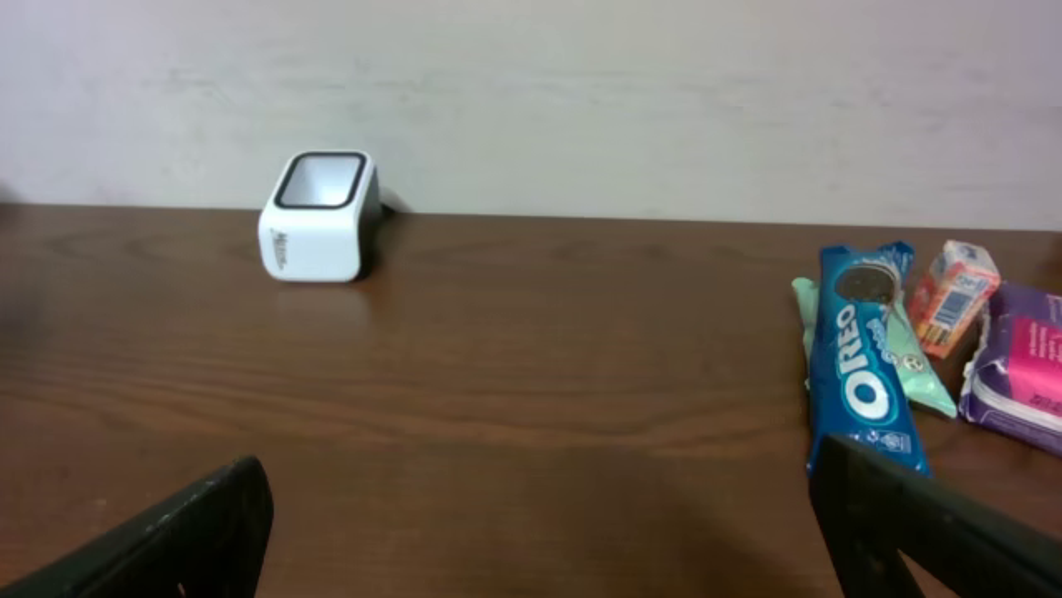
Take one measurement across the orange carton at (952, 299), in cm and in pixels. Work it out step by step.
Actual size ≈ 4.6 cm
Endpoints: (922, 277), (974, 315)
Size in the image = √((974 − 922)² + (315 − 277)²) = 64 px
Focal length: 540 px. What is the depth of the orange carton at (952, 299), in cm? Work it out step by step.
Depth = focal length × actual size / size in the image = 540 × 4.6 / 64 = 38.8 cm
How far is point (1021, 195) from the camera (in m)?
0.58
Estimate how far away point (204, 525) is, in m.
0.08
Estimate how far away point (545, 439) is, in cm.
32.7
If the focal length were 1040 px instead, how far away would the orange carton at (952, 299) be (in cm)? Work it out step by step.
Depth = focal length × actual size / size in the image = 1040 × 4.6 / 64 = 74.8 cm
